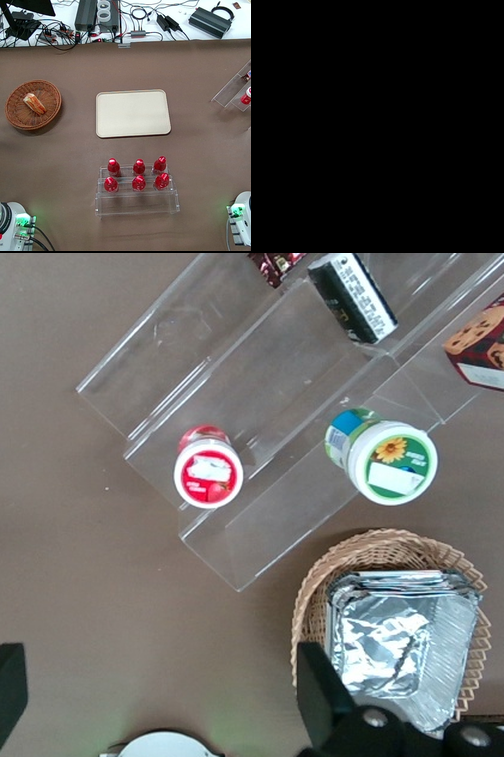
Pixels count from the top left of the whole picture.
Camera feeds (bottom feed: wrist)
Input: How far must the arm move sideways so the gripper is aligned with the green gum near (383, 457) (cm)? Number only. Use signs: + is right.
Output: 13.3
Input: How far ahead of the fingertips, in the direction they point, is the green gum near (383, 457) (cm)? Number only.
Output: 15.2
